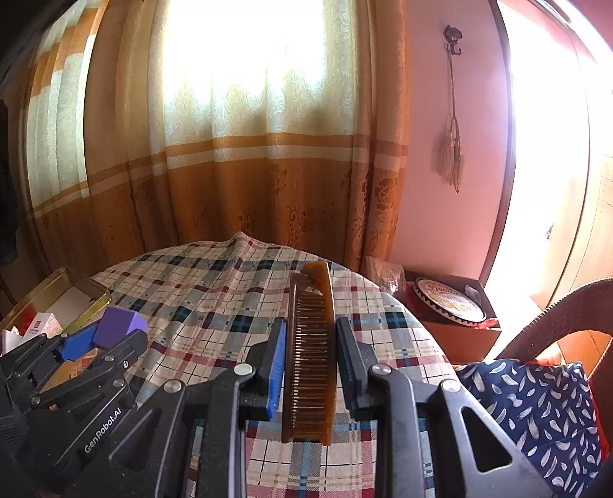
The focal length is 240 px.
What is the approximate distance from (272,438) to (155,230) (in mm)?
741

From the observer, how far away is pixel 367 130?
1.461 feet

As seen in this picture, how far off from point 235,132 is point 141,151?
0.330m

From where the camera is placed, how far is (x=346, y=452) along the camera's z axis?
0.390 ft

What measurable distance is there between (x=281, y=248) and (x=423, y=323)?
1.354 feet

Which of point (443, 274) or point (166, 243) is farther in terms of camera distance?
point (443, 274)

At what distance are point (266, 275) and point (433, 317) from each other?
467 mm

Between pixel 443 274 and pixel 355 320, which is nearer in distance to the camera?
pixel 355 320

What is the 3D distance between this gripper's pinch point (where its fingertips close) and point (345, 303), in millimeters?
131

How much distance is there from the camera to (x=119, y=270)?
31.5 cm

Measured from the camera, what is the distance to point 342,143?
1.630 ft

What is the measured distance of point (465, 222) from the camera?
0.680 meters

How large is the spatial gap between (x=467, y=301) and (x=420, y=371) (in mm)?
622

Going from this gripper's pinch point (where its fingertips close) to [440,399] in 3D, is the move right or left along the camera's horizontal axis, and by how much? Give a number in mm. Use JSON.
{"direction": "right", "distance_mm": 43}

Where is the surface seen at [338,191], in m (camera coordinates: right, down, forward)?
(0.071, -0.179, 0.557)

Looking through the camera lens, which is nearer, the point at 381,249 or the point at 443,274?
the point at 381,249

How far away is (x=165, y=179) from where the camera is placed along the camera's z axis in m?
0.548

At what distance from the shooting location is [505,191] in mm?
608

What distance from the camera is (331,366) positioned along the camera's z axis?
0.330 ft

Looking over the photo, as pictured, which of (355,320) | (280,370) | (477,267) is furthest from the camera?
(477,267)

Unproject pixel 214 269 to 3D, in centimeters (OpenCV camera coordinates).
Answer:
(-14.0, 0.8, 32.7)

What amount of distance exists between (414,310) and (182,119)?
0.817 m

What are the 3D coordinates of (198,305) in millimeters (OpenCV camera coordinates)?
(-134, 51, 261)

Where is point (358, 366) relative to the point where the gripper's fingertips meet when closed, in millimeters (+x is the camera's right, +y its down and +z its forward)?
(17, 1, -50)

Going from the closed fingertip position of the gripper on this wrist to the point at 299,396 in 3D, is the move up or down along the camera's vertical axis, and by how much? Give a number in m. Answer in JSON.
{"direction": "down", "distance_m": 0.022}

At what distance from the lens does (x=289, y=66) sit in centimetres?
41.6

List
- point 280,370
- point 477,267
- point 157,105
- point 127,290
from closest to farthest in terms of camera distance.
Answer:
point 280,370, point 127,290, point 157,105, point 477,267
